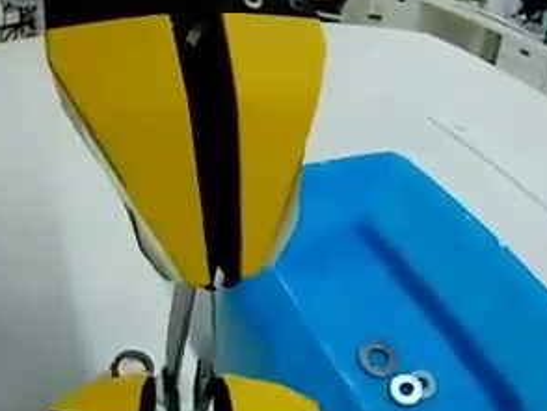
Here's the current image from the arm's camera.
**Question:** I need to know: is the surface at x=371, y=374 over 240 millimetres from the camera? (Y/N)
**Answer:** N

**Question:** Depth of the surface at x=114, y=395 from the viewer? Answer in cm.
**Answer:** 8.3 centimetres

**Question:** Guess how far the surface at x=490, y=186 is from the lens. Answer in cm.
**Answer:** 33.2 centimetres

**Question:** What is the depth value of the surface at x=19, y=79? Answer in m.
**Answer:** 0.377 metres

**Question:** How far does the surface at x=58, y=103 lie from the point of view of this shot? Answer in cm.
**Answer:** 33.3 centimetres

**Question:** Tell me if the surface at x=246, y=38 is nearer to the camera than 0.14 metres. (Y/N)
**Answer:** Y

